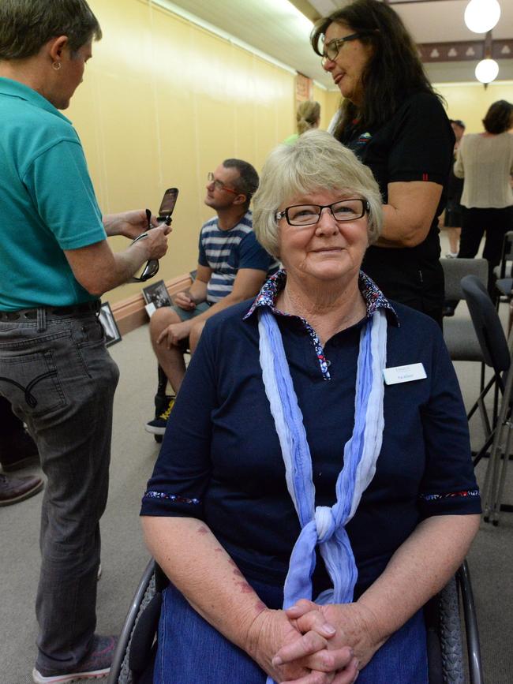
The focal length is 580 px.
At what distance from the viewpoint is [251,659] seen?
3.38 ft

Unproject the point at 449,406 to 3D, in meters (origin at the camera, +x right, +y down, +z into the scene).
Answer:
(0.38, 0.13, 1.14)

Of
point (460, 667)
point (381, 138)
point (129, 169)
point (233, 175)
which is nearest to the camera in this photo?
point (460, 667)

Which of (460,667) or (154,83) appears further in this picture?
(154,83)

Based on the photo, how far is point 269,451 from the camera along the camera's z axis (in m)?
1.09

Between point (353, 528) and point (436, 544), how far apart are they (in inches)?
6.2

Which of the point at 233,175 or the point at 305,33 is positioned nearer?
the point at 233,175

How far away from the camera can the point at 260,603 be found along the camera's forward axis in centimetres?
104

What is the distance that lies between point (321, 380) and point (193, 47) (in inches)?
223

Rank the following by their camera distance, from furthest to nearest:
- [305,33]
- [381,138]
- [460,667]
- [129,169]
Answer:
1. [305,33]
2. [129,169]
3. [381,138]
4. [460,667]

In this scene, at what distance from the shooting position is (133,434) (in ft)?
10.4

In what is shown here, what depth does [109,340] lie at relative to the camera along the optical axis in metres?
4.52

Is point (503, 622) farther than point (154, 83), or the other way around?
point (154, 83)

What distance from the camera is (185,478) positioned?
1160 mm

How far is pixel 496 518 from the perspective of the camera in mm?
2311

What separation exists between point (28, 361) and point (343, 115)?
1.22 meters

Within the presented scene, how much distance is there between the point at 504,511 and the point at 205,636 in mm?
1745

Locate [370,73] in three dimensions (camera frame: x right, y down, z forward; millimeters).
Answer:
(327, -769, 1662)

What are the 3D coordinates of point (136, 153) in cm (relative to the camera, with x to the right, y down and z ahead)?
(-103, -163, 502)

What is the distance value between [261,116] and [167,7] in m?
3.02

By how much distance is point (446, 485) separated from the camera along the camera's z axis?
1.14 metres

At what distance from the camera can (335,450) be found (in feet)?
3.61

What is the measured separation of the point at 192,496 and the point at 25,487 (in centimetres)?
171
